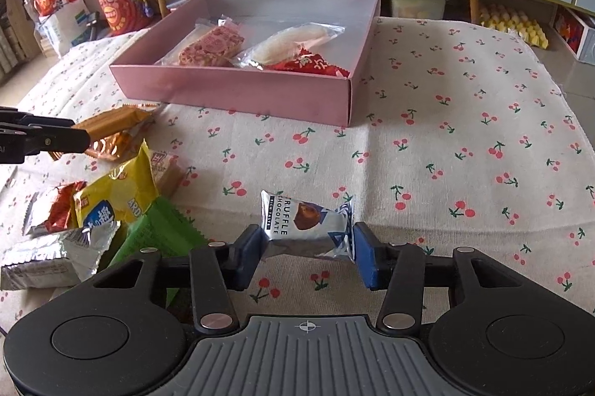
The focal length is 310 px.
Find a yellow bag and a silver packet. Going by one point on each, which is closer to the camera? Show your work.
Yellow bag: at (123, 194), depth ~ 16.9 cm
Silver packet: at (297, 228), depth ~ 13.2 cm
Compare the depths: 13.2 < 16.9
Answer: silver packet
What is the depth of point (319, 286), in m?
0.158
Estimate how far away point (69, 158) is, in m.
0.247
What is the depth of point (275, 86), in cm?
22.9
